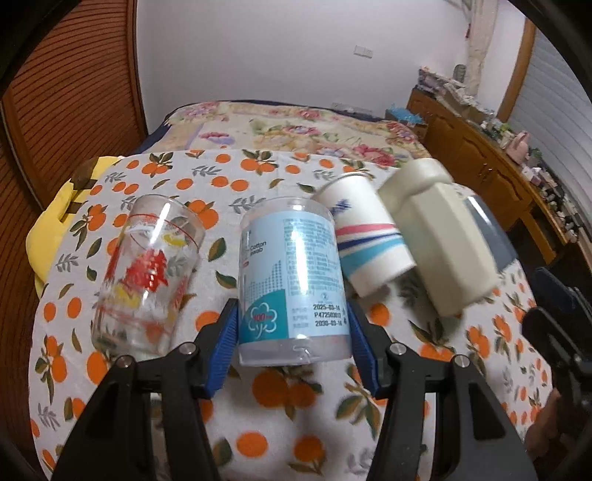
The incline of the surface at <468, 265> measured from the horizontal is 37 deg.
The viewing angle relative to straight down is 39 deg.
